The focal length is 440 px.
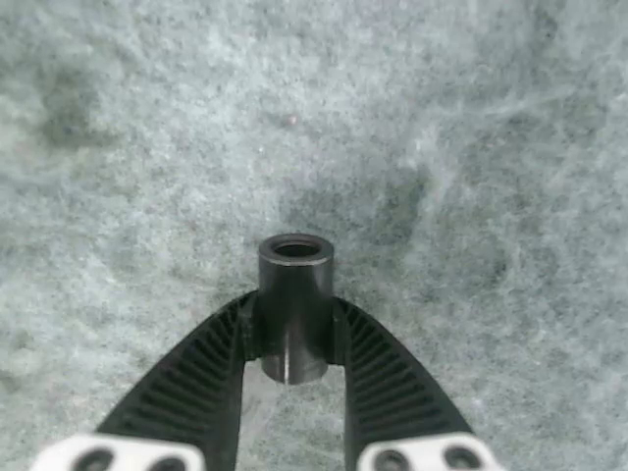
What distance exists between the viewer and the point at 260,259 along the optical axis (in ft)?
0.363

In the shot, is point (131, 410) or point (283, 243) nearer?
point (131, 410)

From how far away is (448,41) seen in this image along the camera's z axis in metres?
0.122

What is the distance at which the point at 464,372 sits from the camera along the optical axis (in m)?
0.139

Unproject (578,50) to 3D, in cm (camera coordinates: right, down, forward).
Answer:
(7.1, -5.2, 12.3)

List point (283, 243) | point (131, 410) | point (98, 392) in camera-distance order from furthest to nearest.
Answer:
point (98, 392), point (283, 243), point (131, 410)

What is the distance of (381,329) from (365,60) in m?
0.073

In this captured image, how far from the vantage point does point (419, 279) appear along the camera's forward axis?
133 mm

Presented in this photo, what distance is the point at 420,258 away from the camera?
13.2 cm

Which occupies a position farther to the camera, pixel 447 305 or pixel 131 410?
pixel 447 305

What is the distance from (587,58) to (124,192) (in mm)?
136

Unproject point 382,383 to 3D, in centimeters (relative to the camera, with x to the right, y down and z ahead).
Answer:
(1.2, 3.1, 9.3)

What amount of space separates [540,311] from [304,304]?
3.01 inches

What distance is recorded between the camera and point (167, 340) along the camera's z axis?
0.443 feet

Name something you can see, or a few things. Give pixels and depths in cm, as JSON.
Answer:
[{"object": "black sleeve", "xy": [295, 276], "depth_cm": 10.6}]

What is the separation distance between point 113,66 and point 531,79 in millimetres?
115

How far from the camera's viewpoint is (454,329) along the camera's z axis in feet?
0.448

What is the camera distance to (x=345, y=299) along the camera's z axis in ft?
0.439
